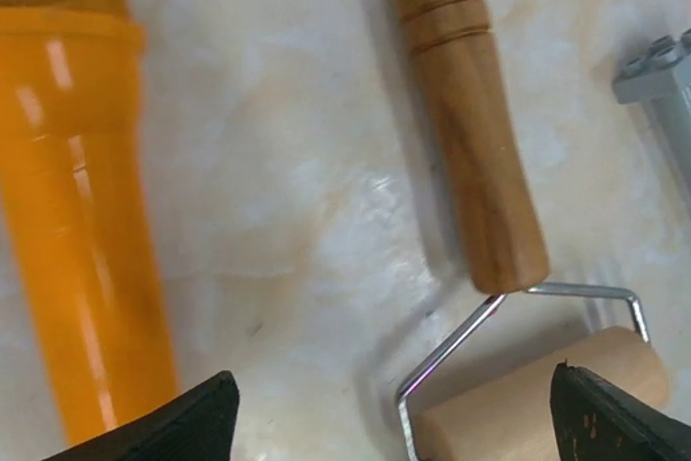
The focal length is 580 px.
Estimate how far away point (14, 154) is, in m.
0.134
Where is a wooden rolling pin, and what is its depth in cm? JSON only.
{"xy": [446, 20], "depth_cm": 17.9}
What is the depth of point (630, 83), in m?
0.228
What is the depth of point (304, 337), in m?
0.207
